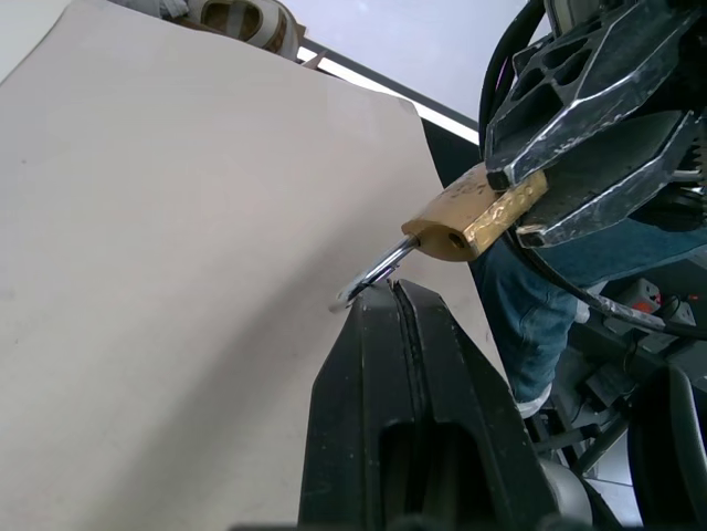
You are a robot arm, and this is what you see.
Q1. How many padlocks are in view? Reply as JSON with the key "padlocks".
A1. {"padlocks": 1}

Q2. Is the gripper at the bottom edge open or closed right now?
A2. Its jaws are closed or very nearly so.

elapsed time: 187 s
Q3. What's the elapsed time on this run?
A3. 187 s

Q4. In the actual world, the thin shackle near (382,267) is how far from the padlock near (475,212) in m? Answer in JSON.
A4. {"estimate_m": 0.023}

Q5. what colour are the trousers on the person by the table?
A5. Blue

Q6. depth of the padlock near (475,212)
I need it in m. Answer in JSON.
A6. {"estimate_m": 0.089}

